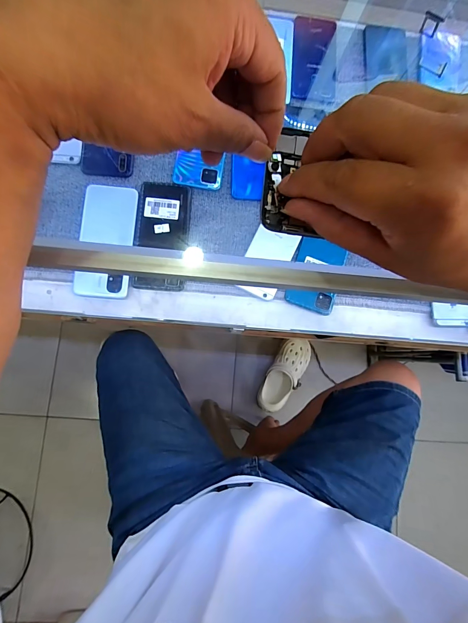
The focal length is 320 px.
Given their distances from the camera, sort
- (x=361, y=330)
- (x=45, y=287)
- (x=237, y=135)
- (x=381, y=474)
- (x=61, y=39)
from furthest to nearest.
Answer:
1. (x=381, y=474)
2. (x=361, y=330)
3. (x=45, y=287)
4. (x=237, y=135)
5. (x=61, y=39)

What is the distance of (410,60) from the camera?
0.55 metres

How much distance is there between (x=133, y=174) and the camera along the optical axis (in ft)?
1.60

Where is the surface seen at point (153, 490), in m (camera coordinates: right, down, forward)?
(-0.128, 0.285, 0.509)

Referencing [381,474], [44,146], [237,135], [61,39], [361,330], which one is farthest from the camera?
[381,474]

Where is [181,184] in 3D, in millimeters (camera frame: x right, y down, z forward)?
(-81, -195, 493)

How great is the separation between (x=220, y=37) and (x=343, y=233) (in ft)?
0.36

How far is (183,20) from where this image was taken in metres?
0.12

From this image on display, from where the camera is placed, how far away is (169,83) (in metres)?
0.13

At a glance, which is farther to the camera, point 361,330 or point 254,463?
point 254,463

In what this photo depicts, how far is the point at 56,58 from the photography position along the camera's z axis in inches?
4.49

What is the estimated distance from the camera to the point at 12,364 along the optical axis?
97.8cm

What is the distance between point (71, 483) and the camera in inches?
39.65

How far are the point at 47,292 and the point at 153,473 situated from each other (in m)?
0.33

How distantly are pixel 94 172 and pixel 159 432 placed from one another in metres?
0.44

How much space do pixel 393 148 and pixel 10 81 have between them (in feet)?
0.51

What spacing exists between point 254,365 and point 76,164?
0.81 meters

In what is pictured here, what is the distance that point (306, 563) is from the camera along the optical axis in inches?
10.36

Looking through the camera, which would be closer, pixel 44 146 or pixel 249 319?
pixel 44 146

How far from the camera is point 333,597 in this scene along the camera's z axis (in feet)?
0.73

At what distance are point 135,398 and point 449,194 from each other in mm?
550

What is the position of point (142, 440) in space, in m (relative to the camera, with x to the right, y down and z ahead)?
(-0.155, 0.217, 0.539)

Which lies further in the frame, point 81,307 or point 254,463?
point 254,463
